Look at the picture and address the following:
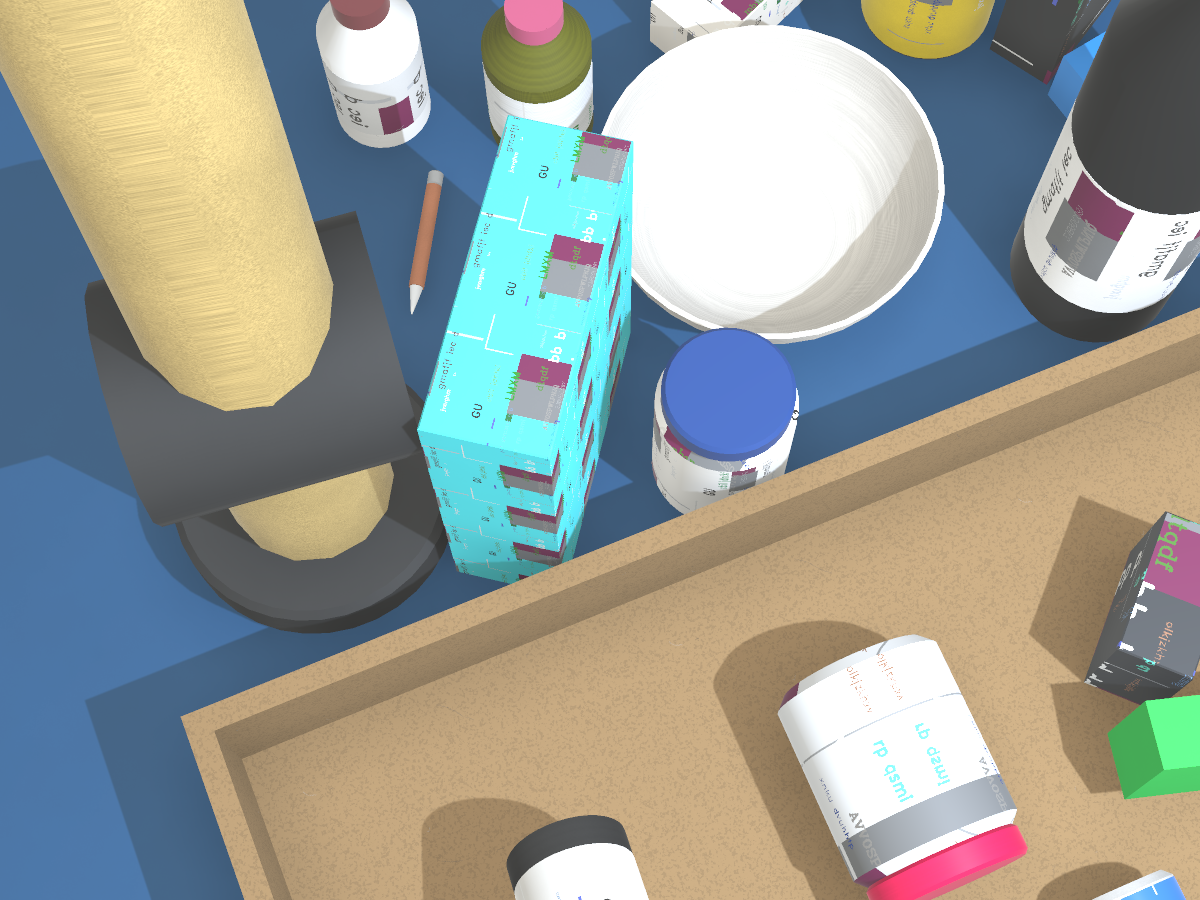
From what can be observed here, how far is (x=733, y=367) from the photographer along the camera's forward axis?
94.2 cm

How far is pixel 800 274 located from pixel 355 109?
25.7 cm

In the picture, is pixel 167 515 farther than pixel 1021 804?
No

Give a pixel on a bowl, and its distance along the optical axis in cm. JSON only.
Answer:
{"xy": [776, 182], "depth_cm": 109.2}

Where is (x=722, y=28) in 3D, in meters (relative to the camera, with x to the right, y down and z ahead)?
(0.067, -0.231, 1.080)

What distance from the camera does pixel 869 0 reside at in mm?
1106

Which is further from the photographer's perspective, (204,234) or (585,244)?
(585,244)

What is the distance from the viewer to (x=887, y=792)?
901 millimetres

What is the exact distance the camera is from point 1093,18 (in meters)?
1.114

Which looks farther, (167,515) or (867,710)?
(867,710)

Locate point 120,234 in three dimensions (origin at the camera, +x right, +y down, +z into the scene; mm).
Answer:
(-170, -76, 700)

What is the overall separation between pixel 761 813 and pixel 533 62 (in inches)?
15.65

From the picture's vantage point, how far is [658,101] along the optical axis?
1067 mm

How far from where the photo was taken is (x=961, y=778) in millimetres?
903

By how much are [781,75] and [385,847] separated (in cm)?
46.2

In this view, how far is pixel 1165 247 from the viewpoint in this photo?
95.1cm

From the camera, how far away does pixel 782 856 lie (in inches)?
38.25

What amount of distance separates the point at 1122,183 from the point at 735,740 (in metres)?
0.330
